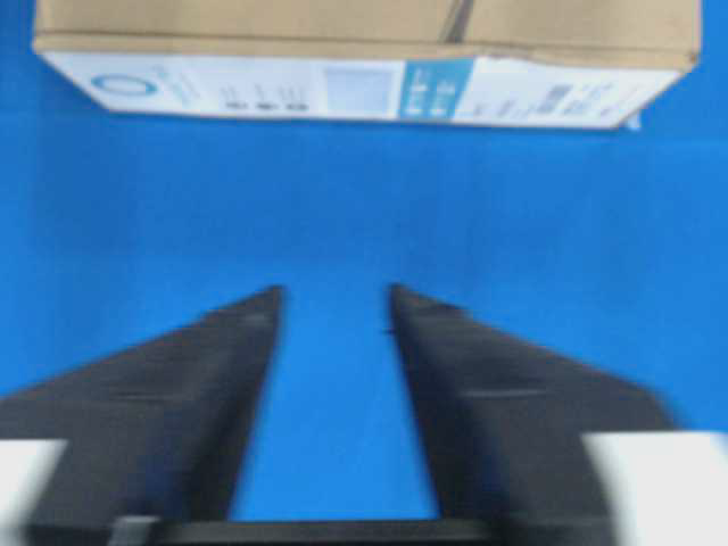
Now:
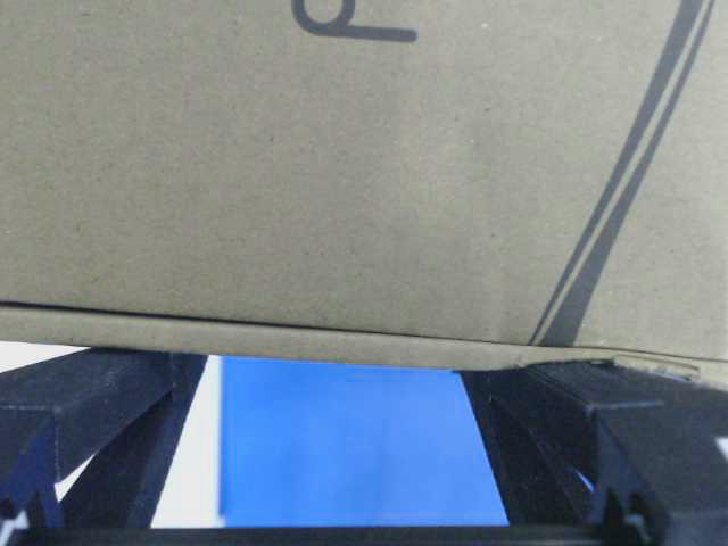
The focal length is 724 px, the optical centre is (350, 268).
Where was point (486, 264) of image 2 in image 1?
out of view
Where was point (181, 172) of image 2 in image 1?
out of view
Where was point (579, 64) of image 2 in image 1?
out of view
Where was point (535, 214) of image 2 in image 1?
out of view
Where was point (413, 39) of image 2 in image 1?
out of view
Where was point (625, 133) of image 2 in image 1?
out of view
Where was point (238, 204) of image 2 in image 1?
out of view
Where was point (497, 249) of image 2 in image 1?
out of view
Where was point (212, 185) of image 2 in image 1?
out of view
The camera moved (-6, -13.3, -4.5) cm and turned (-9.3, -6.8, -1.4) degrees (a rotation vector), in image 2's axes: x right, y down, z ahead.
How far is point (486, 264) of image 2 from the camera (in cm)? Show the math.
Same point in image 1: out of view, so can't triangulate
Estimated depth ≈ 10.8 cm
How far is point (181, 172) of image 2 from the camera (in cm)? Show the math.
Same point in image 1: out of view, so can't triangulate
Estimated depth ≈ 10.2 cm
